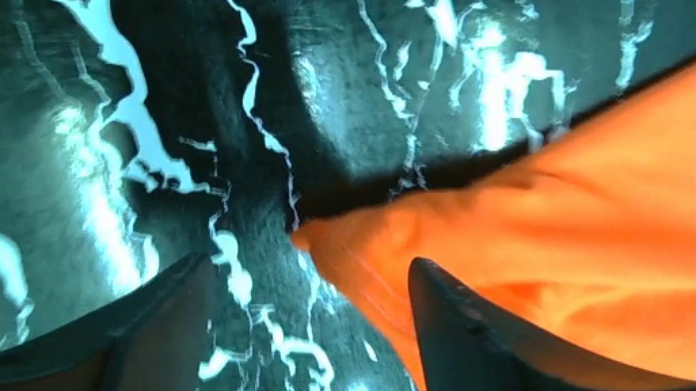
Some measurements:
(1) I need to know whether the orange cloth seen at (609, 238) is less than 10 inches from the hand's fingertips.
Solution: yep
